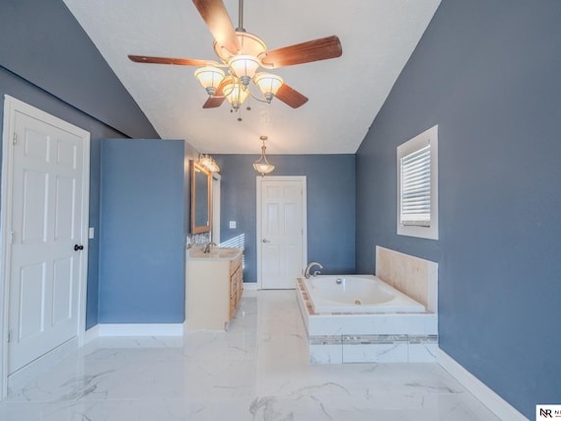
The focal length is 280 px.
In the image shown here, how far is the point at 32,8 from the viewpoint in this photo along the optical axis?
210 cm

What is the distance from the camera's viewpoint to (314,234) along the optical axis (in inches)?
188

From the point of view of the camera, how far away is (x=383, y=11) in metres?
2.32

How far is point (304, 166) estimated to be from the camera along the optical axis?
15.7 ft

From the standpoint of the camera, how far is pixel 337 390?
6.43 ft

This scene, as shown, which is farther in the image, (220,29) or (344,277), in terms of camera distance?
(344,277)

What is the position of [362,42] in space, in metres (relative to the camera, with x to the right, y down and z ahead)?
(0.75, -1.54, 2.59)

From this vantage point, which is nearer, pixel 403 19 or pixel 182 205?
pixel 403 19

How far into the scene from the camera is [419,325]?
2.35 metres

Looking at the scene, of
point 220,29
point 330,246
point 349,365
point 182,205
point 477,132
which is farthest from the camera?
point 330,246

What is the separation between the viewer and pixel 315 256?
4739 millimetres

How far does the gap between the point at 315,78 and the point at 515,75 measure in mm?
1838

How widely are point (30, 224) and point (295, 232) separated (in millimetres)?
3408

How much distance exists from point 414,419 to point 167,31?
351cm

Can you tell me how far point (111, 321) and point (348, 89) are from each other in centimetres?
358

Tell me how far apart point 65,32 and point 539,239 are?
3.68 metres

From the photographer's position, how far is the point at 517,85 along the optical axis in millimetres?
1588

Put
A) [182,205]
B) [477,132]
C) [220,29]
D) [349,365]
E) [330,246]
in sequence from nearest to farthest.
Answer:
[220,29], [477,132], [349,365], [182,205], [330,246]

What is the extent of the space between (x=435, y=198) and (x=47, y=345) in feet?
11.2

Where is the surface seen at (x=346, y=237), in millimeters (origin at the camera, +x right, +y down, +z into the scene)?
(1111, 447, 4744)

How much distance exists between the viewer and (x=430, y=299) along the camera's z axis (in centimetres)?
242

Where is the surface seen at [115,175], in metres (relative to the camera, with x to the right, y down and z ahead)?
(-1.72, -0.36, 2.96)

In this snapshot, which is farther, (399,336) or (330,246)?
(330,246)
